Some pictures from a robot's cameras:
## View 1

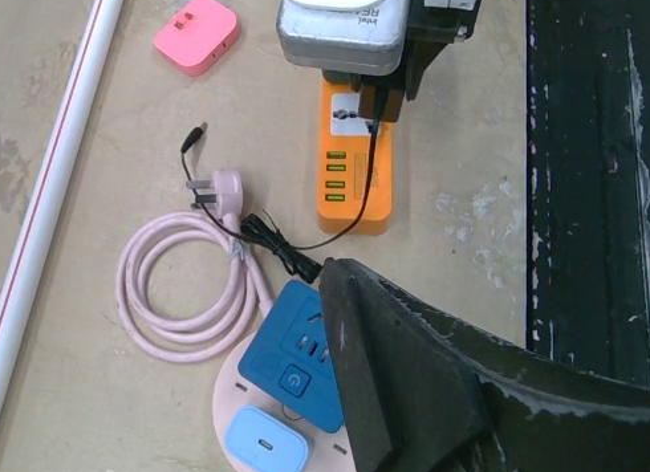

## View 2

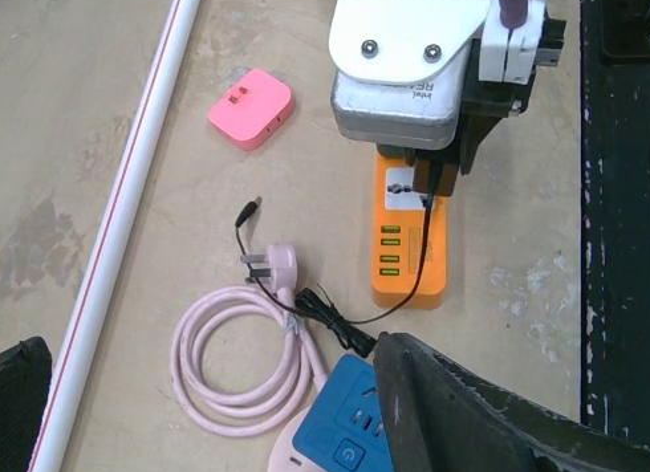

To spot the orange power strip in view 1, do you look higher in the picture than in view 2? yes
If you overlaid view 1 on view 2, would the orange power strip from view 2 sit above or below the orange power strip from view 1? below
